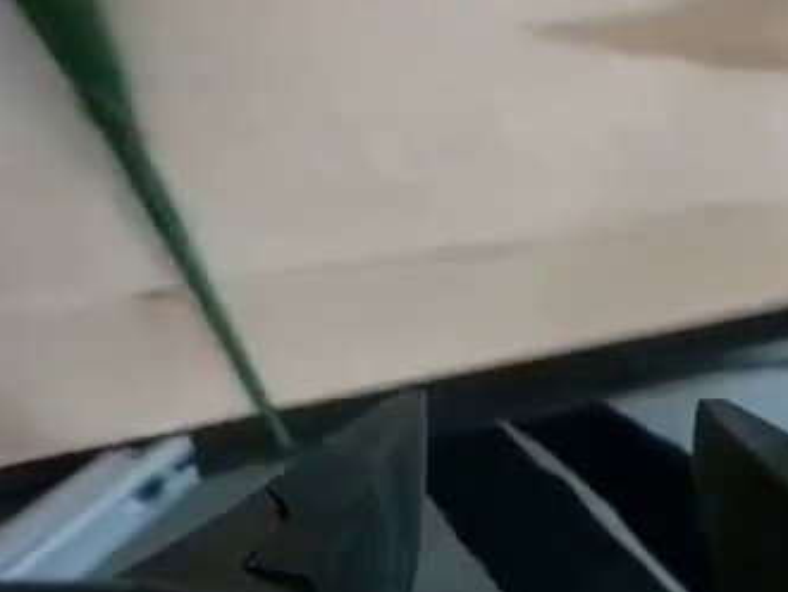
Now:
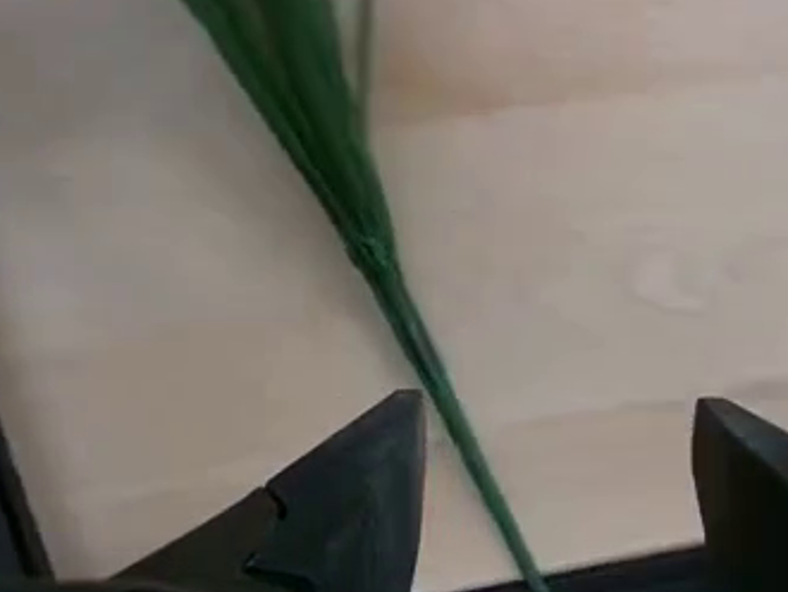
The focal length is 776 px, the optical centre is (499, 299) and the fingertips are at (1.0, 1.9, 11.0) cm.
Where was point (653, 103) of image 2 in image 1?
out of view
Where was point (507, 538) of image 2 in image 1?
[244, 378]
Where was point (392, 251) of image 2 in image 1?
[129, 110]
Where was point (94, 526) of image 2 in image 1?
out of view
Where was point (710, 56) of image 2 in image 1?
out of view
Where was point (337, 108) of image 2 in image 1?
out of view
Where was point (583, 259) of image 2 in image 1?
[313, 128]
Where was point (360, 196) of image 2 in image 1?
[95, 54]
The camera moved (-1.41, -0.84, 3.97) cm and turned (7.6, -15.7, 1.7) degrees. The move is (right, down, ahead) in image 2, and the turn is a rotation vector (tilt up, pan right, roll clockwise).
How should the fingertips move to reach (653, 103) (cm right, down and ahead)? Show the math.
In image 1: out of view, so can't triangulate
Depth by eye ≈ 20.3 cm
Right of the camera = (x − centre x) × depth ÷ focal length = (653 − 499) × 20.3 ÷ 776 = 4.0 cm
Down from the camera = (y − centre y) × depth ÷ focal length = (103 − 299) × 20.3 ÷ 776 = -5.1 cm
Offset = (right, down, depth) − fingertips = (4.0, -5.1, 20.3) − (1.0, 1.9, 11.0) = (3.0, -7.0, 9.3) cm
Between the fingers? no
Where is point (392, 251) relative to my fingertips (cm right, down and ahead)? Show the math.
In image 1: (129, 110)
Lens distortion: small, but the parallax is too slight for a reliable depth
Depth by eye ≈ 20.2 cm
Right of the camera = (x − centre x) × depth ÷ focal length = (392 − 499) × 20.2 ÷ 776 = -2.8 cm
Down from the camera = (y − centre y) × depth ÷ focal length = (251 − 299) × 20.2 ÷ 776 = -1.2 cm
Offset = (right, down, depth) − fingertips = (-2.8, -1.2, 20.2) − (1.0, 1.9, 11.0) = (-3.8, -3.1, 9.2) cm
Between the fingers? no
